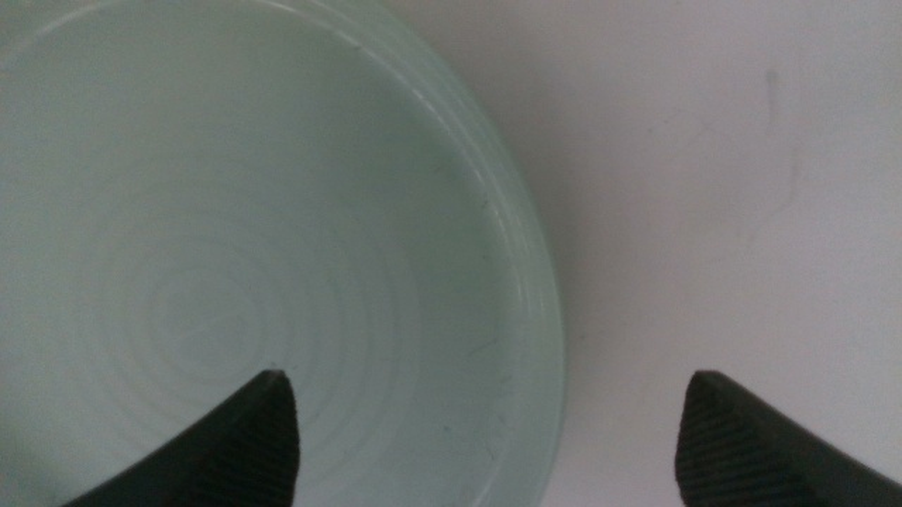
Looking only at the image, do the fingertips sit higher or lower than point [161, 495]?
Higher
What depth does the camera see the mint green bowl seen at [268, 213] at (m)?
~0.154 metres
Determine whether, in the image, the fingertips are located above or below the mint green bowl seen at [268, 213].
Below
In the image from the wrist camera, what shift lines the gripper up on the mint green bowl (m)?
Left by 0.050 metres, up by 0.028 metres
